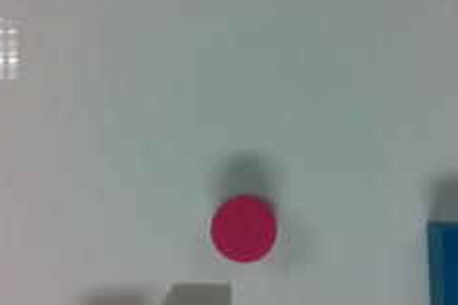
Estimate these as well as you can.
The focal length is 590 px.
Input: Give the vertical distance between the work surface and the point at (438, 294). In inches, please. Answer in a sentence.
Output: Relative to the work surface, the height of the point at (438, 294) is 0.6 inches.
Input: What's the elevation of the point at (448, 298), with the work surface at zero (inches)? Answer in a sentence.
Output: Measured up from the work surface, the point at (448, 298) is at 1.1 inches.
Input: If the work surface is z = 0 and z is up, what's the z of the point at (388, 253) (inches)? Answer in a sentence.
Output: Relative to the work surface, the height of the point at (388, 253) is 0.0 inches.
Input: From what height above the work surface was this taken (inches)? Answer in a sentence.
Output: The camera is 13.2 inches above the work surface.
